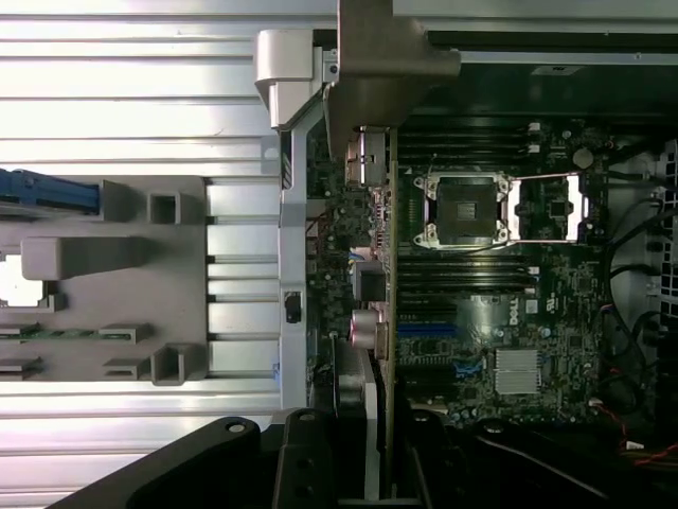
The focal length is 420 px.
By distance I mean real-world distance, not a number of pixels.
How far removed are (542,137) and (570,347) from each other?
210 mm

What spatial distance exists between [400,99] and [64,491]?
1.737ft

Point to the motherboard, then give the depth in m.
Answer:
[507,319], 0.412 m

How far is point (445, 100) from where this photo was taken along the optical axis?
1.175 ft

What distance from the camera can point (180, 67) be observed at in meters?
0.411

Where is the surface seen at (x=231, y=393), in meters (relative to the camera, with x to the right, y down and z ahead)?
(-0.110, 0.139, 0.430)

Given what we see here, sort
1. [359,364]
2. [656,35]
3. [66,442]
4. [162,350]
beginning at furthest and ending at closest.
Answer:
[66,442], [162,350], [656,35], [359,364]

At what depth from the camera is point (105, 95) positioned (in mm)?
412

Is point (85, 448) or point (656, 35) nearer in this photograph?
point (656, 35)

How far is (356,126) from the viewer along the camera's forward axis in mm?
115

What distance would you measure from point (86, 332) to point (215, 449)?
384 millimetres

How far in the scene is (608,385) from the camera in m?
0.415

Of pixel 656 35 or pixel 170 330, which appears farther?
pixel 170 330

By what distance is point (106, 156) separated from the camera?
1.362 feet

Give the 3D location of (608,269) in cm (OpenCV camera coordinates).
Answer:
(26.5, 1.0, 40.5)

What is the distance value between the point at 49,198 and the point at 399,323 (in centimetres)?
31.5

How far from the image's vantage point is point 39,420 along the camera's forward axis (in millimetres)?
427

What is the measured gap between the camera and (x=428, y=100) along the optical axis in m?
0.360
